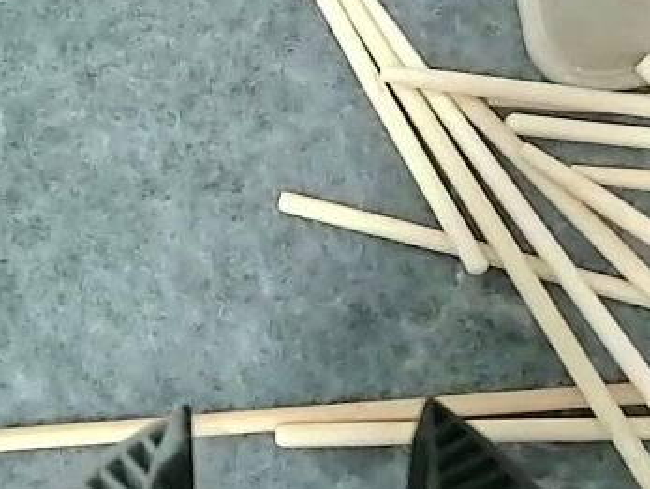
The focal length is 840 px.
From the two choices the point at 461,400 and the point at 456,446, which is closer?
the point at 456,446

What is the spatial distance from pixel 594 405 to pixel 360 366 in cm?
5.5

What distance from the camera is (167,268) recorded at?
0.215 meters

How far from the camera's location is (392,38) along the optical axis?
0.217m

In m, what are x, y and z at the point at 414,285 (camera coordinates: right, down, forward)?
(0.022, 0.010, 0.211)

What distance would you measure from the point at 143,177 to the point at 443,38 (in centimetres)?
8.5

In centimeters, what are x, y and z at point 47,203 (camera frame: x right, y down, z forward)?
(-7.2, -1.1, 21.9)

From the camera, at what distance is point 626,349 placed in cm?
19.6

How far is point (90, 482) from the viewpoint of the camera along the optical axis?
108 mm

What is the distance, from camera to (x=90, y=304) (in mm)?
213

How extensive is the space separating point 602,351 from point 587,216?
0.107 feet

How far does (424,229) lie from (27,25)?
0.119 meters

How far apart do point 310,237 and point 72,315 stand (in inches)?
2.52

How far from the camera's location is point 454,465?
11.4cm

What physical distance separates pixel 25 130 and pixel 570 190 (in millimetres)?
140

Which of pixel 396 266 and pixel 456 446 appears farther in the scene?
pixel 396 266

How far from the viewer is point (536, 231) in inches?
8.04

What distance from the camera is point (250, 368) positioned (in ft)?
0.684

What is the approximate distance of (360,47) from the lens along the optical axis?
0.717 feet

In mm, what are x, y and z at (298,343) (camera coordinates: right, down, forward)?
(-7, 25, 210)

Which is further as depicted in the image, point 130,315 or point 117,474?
point 130,315
